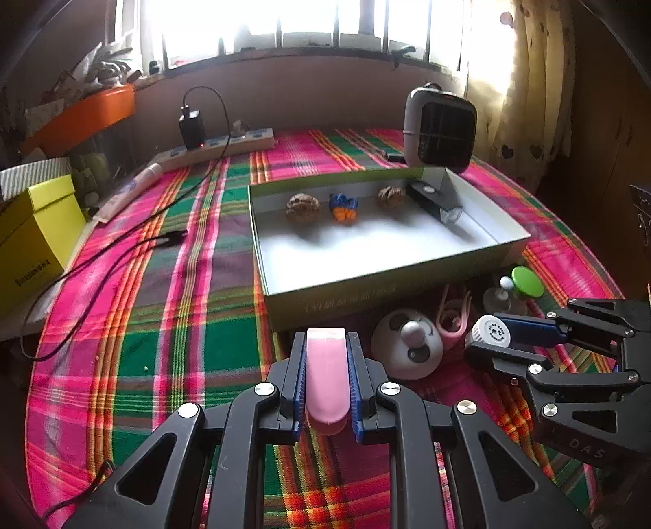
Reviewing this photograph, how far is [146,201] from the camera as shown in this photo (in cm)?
29.0

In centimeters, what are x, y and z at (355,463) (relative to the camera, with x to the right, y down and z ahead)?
(1.5, 9.4, 10.1)

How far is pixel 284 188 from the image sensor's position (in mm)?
235

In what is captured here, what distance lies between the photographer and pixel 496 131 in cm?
57.3

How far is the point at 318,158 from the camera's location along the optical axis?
0.365 meters

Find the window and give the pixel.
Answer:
(284, 20)

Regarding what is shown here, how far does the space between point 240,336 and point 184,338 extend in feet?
0.136

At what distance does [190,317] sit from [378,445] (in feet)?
0.486

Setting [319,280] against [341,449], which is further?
[319,280]

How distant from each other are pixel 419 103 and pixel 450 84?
0.502m

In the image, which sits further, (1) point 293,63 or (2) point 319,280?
(1) point 293,63

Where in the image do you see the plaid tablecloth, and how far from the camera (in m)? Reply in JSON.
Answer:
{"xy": [142, 325], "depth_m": 0.153}

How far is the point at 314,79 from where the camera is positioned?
18.35 inches

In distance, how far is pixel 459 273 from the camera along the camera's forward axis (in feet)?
0.557

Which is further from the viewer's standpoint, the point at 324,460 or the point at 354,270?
the point at 354,270

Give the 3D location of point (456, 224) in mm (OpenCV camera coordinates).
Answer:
(141, -56, 241)

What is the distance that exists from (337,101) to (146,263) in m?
0.565

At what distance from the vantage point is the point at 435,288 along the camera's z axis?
0.173 metres

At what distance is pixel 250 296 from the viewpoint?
0.575 ft
